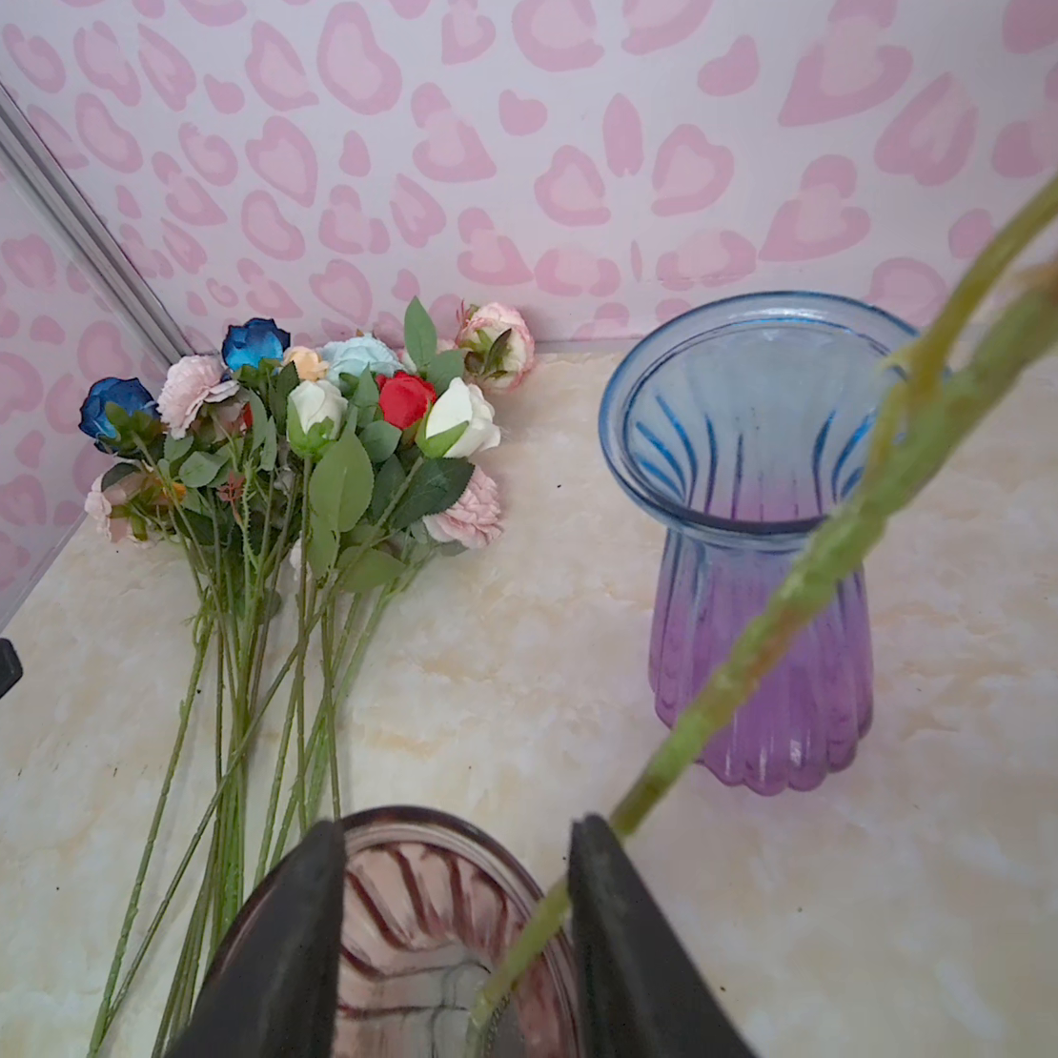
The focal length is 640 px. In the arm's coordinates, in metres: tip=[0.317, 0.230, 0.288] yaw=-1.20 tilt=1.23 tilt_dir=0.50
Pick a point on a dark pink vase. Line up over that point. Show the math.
Dark pink vase: at (413, 915)
Going straight down, the gripper lands at: (654, 1028)
Offset right in the image ≈ -0.042 m
Offset up in the image ≈ 0.011 m
Image right, in the arm's axes = (cos(yaw), sin(yaw)) = (cos(-1.20), sin(-1.20)) = (0.362, -0.932)
Image up, in the arm's axes = (-sin(yaw), cos(yaw)) = (0.932, 0.362)
Move = offset right * image right + offset up * image up = -0.042 * (0.362, -0.932) + 0.011 * (0.932, 0.362) = (-0.005, 0.043) m
New position = tip + move = (0.317, 0.230) + (-0.005, 0.043) = (0.312, 0.273) m
Distance to move = sqrt((-0.005)^2 + 0.043^2) = 0.043 m
Lined up to begin with (within 0.02 m)? 0.043 >= 0.02, so no
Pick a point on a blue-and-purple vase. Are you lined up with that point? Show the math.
Blue-and-purple vase: at (758, 546)
Going straight down, the gripper lands at: (654, 1028)
Offset right in the image ≈ 0.070 m
Offset up in the image ≈ 0.082 m
Image right, in the arm's axes = (cos(yaw), sin(yaw)) = (cos(-1.20), sin(-1.20)) = (0.362, -0.932)
Image up, in the arm's axes = (-sin(yaw), cos(yaw)) = (0.932, 0.362)
Move = offset right * image right + offset up * image up = 0.070 * (0.362, -0.932) + 0.082 * (0.932, 0.362) = (0.102, -0.036) m
New position = tip + move = (0.317, 0.230) + (0.102, -0.036) = (0.419, 0.194) m
Distance to move = sqrt(0.102^2 + (-0.036)^2) = 0.108 m
Lined up (within 0.02 m)? 0.108 >= 0.02, so no
